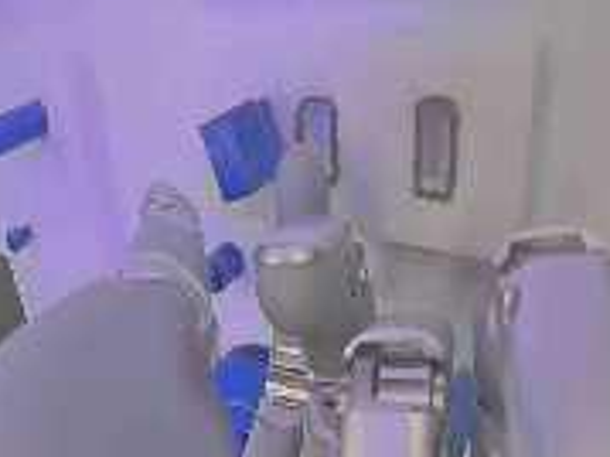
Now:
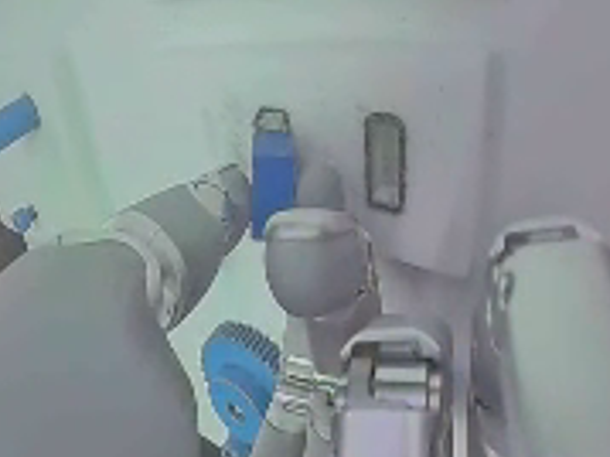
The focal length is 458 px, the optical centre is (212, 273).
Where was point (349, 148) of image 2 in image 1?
[398, 135]
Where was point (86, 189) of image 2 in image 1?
[95, 201]
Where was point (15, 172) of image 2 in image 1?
[13, 184]
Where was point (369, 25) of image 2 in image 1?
[420, 16]
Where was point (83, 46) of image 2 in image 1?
[105, 47]
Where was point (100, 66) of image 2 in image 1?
[123, 68]
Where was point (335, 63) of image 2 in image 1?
[387, 49]
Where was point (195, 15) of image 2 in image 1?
[237, 9]
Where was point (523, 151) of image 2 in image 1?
[565, 134]
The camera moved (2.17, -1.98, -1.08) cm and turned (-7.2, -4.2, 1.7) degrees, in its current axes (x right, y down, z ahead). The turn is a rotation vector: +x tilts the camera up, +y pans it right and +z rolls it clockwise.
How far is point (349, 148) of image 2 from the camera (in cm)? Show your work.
In image 1: (398, 135)
Lens distortion: too large to triangulate
Depth by eye: about 12.4 cm
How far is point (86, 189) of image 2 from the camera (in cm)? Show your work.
In image 1: (95, 201)
Lens distortion: too large to triangulate
Depth by eye: about 23.1 cm
